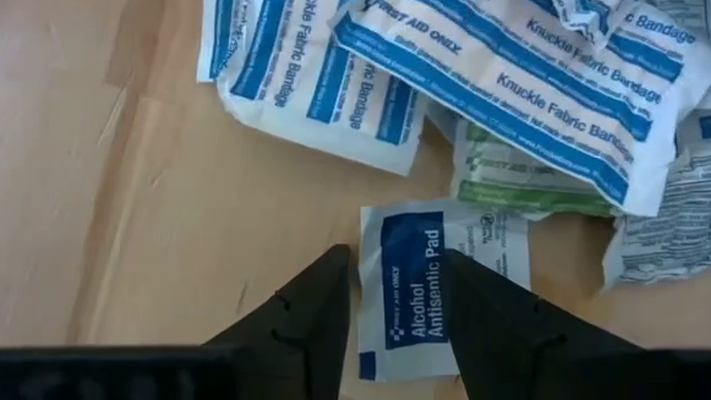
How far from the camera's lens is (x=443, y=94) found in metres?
0.09

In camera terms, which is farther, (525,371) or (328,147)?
(328,147)

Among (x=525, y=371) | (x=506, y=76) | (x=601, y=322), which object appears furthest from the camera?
(x=601, y=322)

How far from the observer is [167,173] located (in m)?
0.10

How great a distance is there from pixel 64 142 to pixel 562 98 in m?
0.12

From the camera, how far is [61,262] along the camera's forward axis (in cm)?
10.3

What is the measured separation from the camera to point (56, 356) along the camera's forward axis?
0.04 m

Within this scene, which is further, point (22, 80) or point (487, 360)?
point (22, 80)

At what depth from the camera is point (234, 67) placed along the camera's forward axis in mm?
95

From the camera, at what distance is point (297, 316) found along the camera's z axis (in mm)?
68

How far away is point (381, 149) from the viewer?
0.10 m

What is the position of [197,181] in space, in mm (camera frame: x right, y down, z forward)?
(-42, -5, 105)

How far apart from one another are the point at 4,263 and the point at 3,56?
0.172 ft

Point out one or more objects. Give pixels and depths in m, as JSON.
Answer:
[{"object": "small wipe packet", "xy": [419, 283], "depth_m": 0.110}]

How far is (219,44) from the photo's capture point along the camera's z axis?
0.10 m

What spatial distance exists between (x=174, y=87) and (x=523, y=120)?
88mm

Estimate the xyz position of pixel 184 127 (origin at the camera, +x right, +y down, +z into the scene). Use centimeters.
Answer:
(-4.5, -1.9, 10.4)

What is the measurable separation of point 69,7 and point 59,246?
6.1cm
